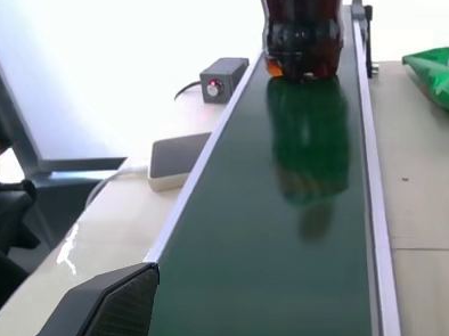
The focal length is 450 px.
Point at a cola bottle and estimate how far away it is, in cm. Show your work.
Position in the image: (299, 13)
Opposite edges: (264, 17), (340, 17)
Apparent size = 340 − 264 = 76 px
True size ≈ 5.7 cm
Depth = focal length × true size / apparent size = 450 × 5.7 / 76 = 33.8 cm
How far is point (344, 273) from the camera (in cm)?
17.0
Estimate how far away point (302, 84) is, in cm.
34.8
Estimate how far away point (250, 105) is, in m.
0.32
